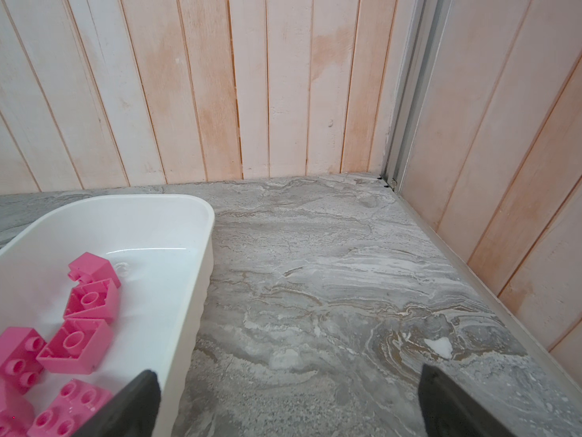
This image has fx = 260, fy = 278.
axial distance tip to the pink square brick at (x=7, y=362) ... 0.061 meters.
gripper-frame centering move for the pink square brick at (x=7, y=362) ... Left by 0.183 meters, then down by 0.065 meters.
